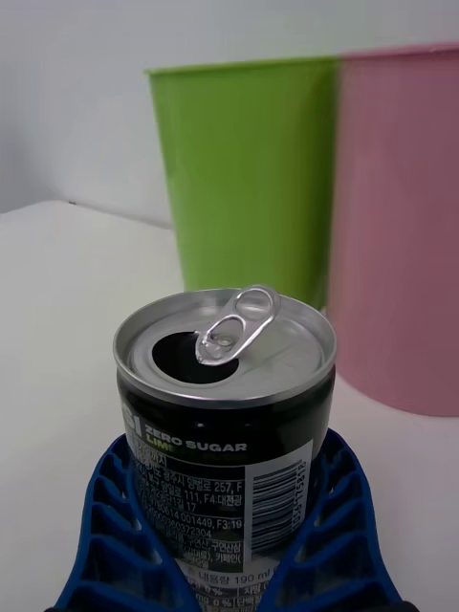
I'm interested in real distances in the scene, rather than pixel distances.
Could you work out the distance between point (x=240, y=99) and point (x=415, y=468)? 26.1 centimeters
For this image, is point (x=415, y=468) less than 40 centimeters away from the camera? Yes
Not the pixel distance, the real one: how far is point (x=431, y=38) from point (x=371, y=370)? 26.5 centimeters
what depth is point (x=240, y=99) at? 24.7 centimeters
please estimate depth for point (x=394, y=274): 22.9 centimeters
